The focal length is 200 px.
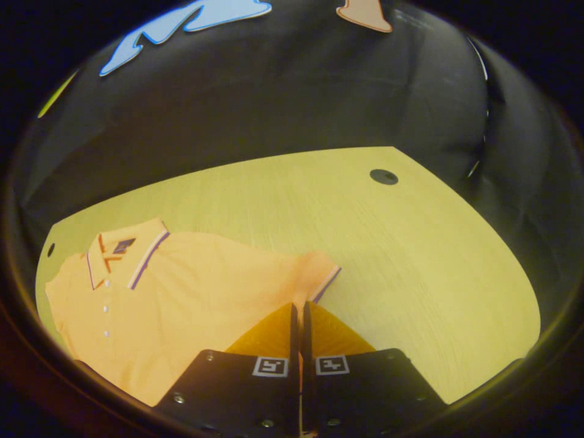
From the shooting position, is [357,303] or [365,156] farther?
[365,156]

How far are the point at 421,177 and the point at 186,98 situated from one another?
1.527ft

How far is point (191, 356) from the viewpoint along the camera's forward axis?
4.30 inches

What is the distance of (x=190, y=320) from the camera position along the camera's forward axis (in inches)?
5.42

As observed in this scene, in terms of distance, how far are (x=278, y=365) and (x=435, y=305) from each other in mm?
177

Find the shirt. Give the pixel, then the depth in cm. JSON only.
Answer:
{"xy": [183, 297], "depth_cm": 15.3}

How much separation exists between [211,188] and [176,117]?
0.174m

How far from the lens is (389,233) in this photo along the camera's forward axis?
0.215 m

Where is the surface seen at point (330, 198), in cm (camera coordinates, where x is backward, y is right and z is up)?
(-26.9, 5.4, 3.4)

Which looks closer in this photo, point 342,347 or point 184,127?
point 342,347

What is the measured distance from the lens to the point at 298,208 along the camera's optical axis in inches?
10.03

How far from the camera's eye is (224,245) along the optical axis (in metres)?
0.213

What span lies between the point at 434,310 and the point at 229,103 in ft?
1.454

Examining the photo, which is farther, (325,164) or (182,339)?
(325,164)

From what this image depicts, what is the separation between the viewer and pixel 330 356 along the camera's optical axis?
64 millimetres

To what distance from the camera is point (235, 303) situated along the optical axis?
161 millimetres

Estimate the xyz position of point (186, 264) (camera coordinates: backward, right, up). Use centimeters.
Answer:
(-18.7, -11.7, -5.6)

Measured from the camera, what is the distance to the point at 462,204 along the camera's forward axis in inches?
9.80
